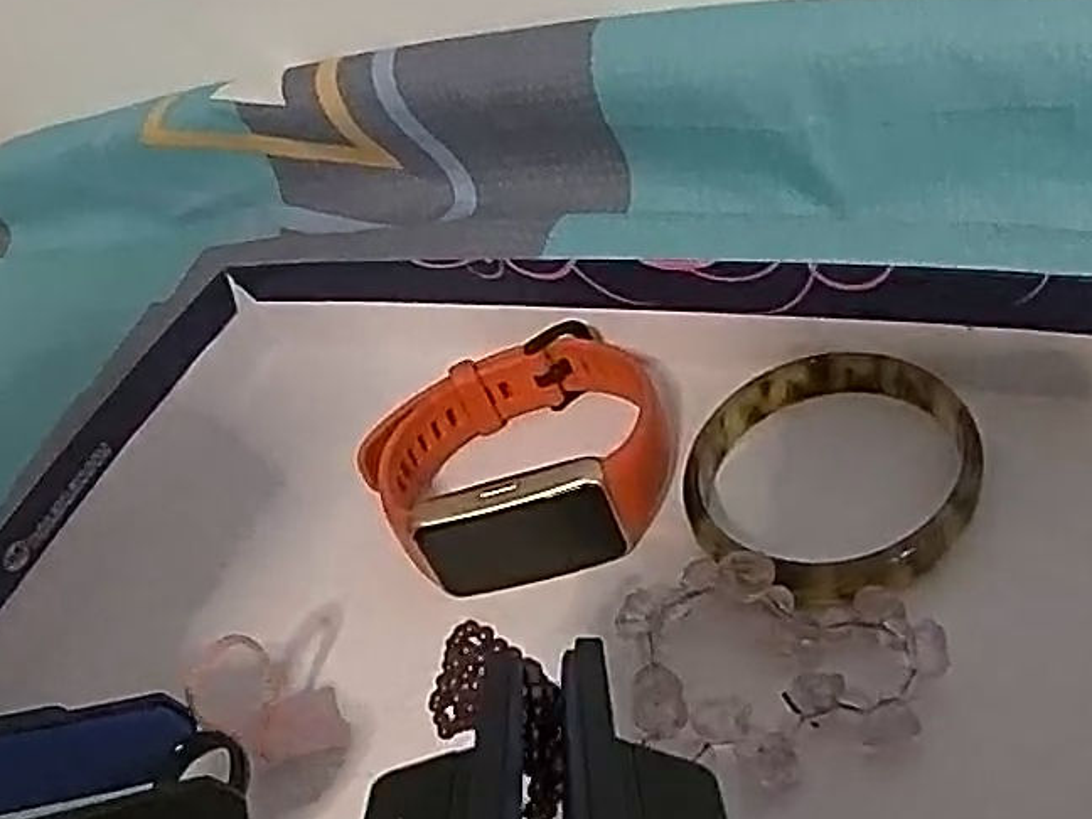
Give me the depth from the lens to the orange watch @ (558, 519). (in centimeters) 20.6 cm
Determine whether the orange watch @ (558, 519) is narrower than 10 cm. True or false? True
